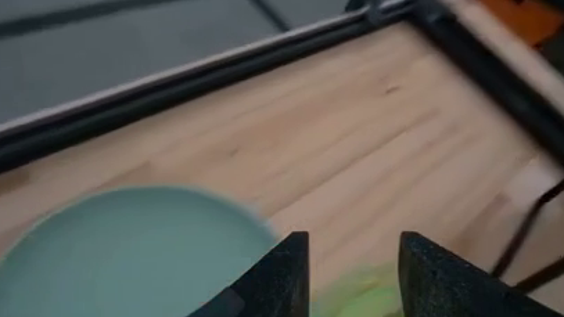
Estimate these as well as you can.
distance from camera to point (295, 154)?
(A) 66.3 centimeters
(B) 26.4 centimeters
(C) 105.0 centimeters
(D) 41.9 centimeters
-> (D)
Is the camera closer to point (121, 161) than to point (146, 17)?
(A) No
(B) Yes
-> (B)
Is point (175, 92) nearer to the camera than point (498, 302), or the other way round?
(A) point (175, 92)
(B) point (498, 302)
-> (B)
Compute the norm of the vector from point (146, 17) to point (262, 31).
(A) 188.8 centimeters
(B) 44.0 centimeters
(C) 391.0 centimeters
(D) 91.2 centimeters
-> (B)
